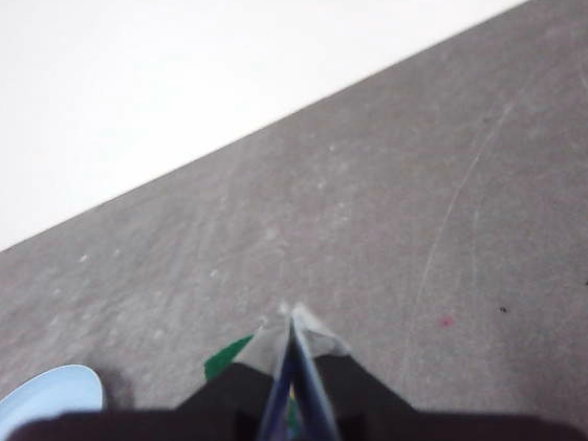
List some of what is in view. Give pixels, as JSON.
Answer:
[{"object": "cloth", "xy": [224, 357]}]

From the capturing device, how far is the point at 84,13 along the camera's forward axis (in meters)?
0.713

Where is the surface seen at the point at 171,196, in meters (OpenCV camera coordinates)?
(-0.198, -0.039, 0.763)

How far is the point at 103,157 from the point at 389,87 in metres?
0.519

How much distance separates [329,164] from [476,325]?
1.023 ft

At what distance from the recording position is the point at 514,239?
0.344 m

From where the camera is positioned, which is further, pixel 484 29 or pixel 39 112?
pixel 39 112

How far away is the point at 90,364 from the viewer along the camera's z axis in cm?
49.3

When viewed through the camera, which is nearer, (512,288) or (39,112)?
(512,288)

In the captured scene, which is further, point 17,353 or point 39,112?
point 39,112

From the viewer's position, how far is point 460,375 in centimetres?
28.4

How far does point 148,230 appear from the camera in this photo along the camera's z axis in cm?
69.5

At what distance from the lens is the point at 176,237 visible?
63.1cm

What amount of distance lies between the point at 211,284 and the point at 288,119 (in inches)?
14.60

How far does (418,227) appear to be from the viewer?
1.330 ft

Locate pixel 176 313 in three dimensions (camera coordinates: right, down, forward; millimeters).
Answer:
(-121, 96, 486)

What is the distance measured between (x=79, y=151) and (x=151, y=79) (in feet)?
0.675

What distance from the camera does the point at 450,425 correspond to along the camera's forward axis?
5.6cm
